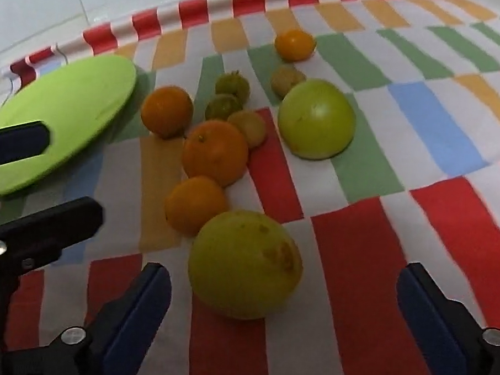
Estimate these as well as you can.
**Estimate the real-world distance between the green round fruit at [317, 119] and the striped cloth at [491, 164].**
12.8 cm

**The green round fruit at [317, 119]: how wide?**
4.6 cm

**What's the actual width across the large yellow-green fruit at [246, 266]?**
4.6 cm

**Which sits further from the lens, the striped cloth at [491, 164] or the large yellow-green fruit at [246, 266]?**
the striped cloth

